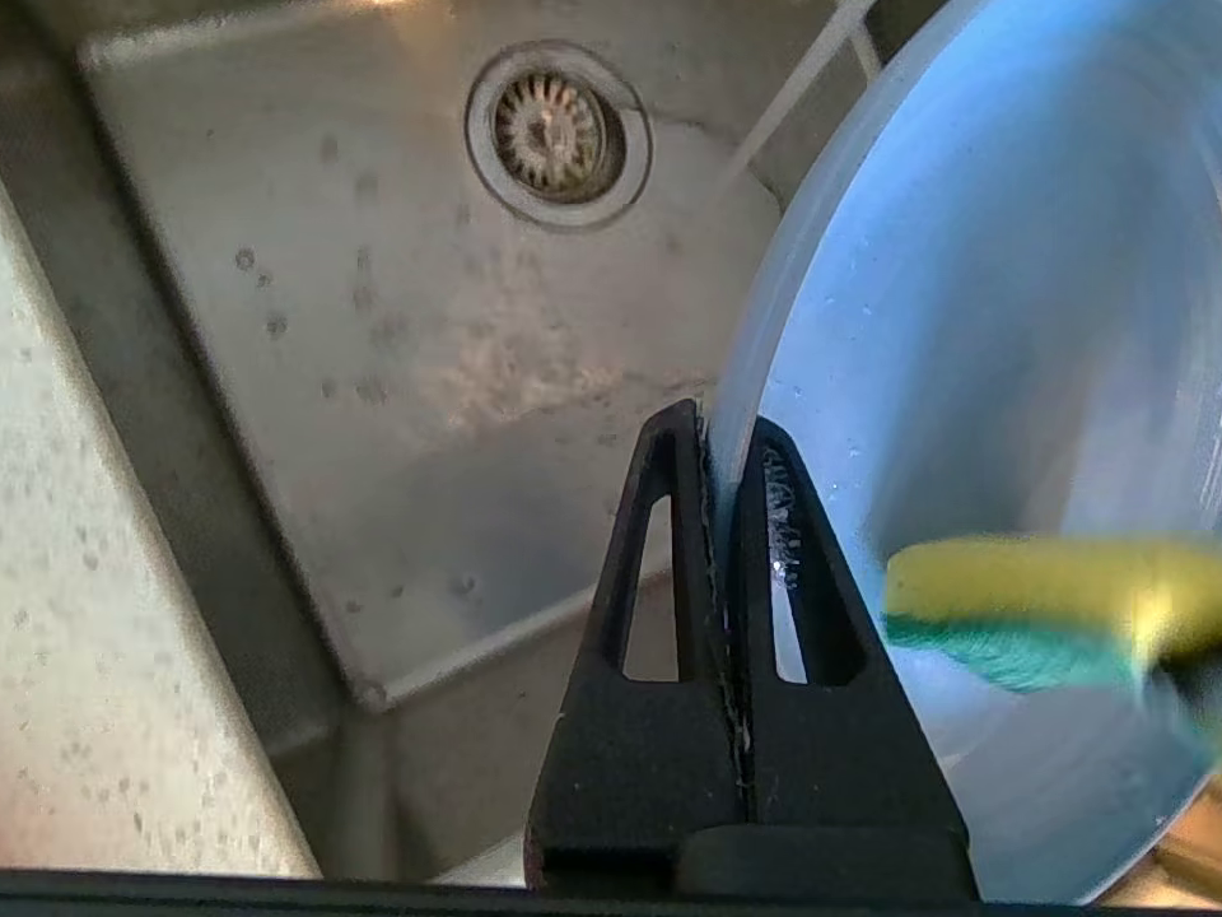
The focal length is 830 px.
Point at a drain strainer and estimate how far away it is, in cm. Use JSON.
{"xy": [556, 131], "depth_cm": 51.1}
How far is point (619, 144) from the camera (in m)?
0.53
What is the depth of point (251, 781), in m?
0.24
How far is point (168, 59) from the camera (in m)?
0.43
